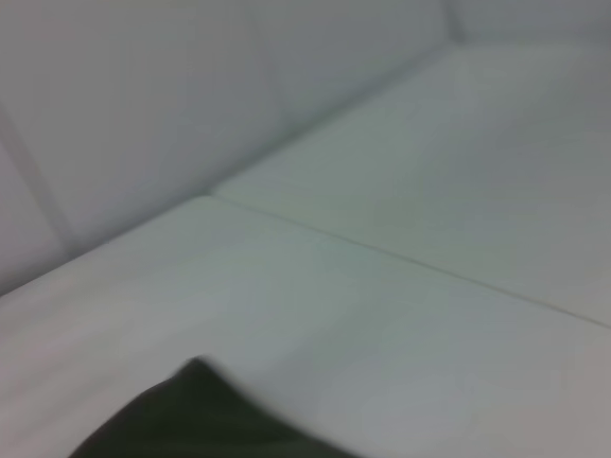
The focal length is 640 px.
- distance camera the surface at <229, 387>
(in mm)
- The camera is 503 millimeters from the surface at <229, 387>.
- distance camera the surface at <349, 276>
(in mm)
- The camera is 627 millimeters from the surface at <349, 276>.
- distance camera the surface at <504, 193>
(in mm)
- The camera is 685 millimeters from the surface at <504, 193>.
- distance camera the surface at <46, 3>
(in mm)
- The camera is 812 millimeters from the surface at <46, 3>.
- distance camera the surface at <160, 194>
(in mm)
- The camera is 948 millimeters from the surface at <160, 194>.
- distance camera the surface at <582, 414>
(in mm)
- The camera is 406 millimeters from the surface at <582, 414>.
